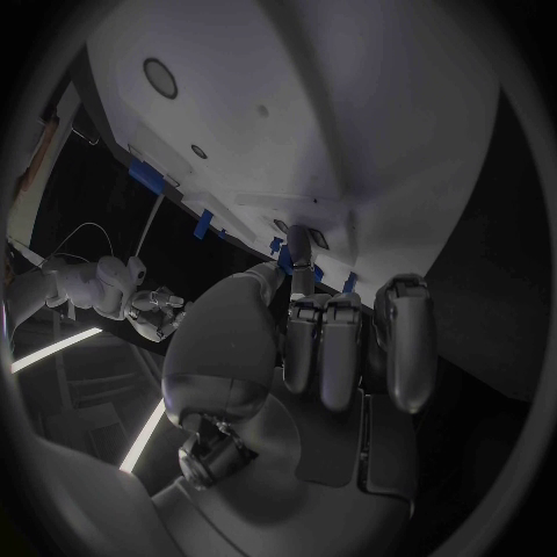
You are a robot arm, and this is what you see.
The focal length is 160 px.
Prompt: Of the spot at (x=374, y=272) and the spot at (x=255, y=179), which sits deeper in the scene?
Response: The spot at (x=374, y=272).

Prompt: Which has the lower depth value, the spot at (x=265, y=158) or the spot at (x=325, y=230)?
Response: The spot at (x=265, y=158).

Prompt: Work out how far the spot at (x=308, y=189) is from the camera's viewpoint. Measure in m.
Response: 0.074m.

